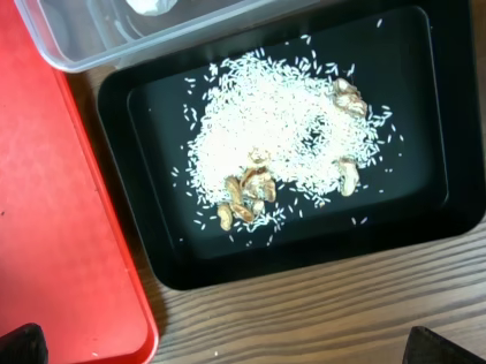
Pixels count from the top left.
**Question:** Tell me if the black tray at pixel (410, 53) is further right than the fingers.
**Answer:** yes

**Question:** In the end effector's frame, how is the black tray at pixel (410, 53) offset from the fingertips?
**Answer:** right 14.2 cm / up 6.0 cm / forward 23.9 cm

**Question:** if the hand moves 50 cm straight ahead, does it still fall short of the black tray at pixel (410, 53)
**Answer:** no

